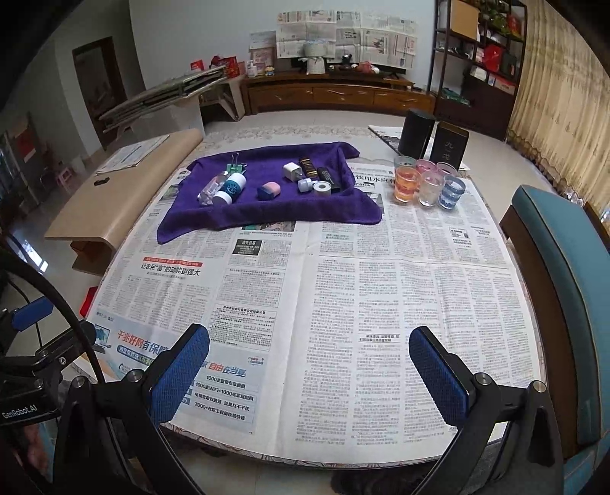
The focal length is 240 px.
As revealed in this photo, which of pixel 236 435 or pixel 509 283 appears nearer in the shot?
pixel 236 435

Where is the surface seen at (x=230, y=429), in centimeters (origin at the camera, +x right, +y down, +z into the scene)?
(-8.7, 18.5, 19.7)

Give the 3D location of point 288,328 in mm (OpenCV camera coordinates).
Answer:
(-26, 82, 272)

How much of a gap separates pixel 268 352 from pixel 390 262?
0.672ft

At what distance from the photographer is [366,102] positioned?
1.773 metres

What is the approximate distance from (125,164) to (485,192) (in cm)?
182.6

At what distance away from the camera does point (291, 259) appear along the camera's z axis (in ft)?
1.095

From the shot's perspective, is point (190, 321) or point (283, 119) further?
point (283, 119)

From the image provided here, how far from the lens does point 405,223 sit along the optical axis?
0.370 meters

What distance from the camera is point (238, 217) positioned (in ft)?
1.207

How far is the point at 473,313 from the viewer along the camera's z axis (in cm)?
26.4

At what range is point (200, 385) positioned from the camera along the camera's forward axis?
8.93 inches

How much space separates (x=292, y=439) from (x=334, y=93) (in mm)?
2309

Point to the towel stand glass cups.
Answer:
(427,182)

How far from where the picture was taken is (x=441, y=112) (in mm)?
1730

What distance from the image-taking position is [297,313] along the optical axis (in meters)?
0.283

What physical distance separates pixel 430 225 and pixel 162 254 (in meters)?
0.468

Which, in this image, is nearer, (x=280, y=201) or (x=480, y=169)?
(x=280, y=201)
